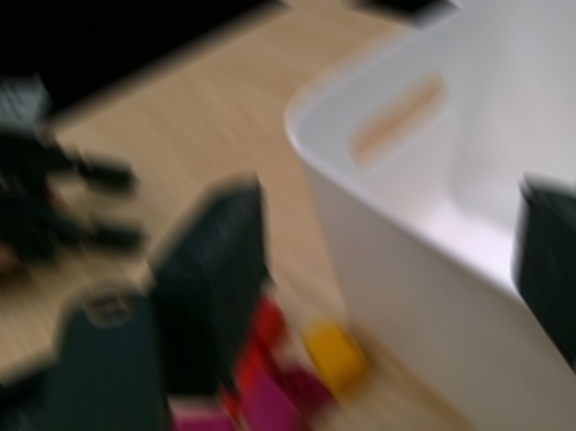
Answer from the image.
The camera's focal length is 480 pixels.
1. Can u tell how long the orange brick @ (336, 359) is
Best guess, 0.042 m.
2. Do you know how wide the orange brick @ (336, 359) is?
The orange brick @ (336, 359): about 0.025 m.
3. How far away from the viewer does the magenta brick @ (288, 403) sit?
It's 0.242 m away.
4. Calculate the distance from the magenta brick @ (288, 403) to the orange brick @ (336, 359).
Straight line: 0.033 m.
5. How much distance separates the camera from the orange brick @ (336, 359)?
Close to 0.255 m.
